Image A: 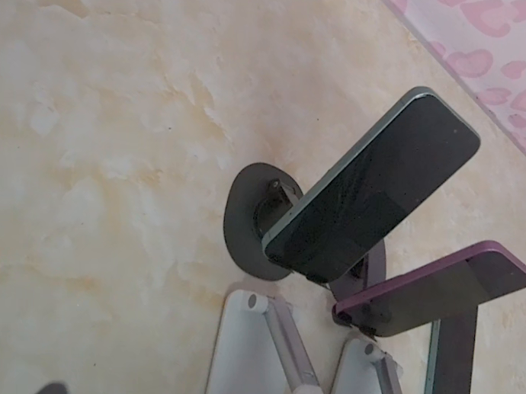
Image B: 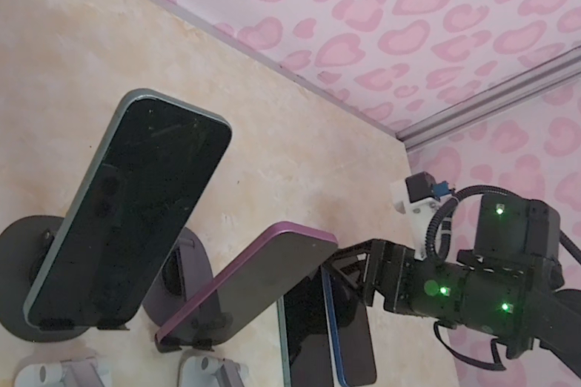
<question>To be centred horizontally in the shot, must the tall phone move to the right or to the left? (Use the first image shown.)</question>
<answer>Left</answer>
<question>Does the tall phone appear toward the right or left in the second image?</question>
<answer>Left</answer>
